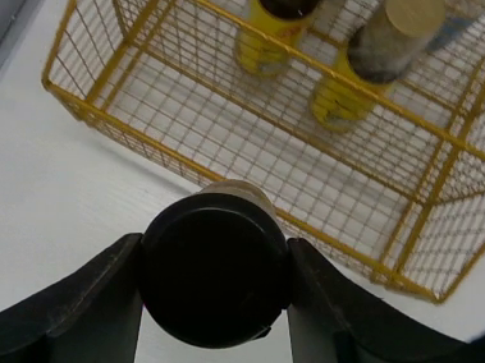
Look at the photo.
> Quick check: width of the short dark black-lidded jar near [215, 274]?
Best guess: 4.1 centimetres.
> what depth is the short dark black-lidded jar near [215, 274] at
Somewhere near 13.3 centimetres.
